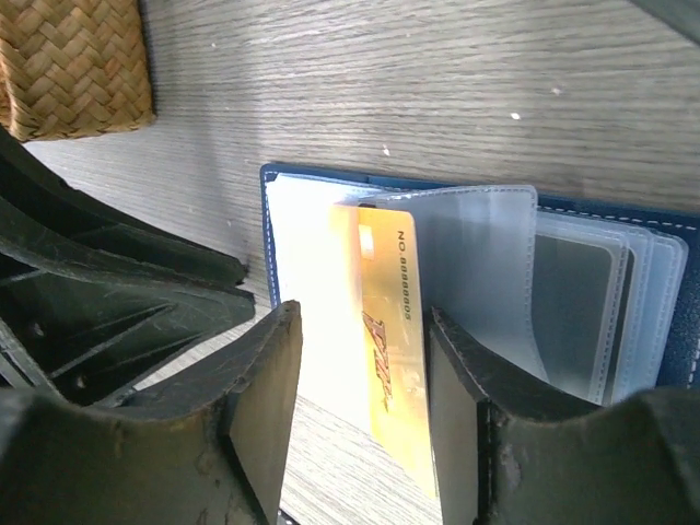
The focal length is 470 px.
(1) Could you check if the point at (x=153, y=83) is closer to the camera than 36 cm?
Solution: yes
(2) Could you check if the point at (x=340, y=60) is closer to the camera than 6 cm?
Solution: no
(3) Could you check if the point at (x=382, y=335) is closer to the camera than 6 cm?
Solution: no
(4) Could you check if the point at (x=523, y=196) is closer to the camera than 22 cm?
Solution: yes
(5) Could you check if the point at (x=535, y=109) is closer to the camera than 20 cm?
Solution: yes
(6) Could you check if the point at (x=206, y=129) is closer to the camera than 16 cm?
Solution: no
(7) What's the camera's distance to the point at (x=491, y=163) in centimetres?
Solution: It's roughly 13.0 cm from the lens.
